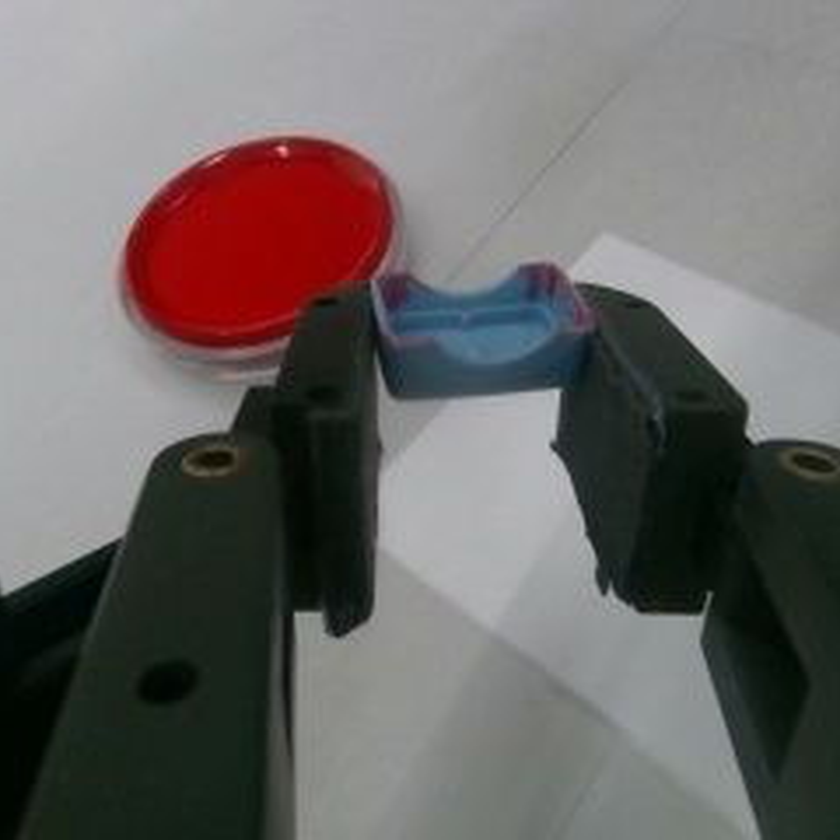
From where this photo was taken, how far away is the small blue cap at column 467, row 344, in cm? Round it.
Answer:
8
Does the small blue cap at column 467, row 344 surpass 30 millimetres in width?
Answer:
no
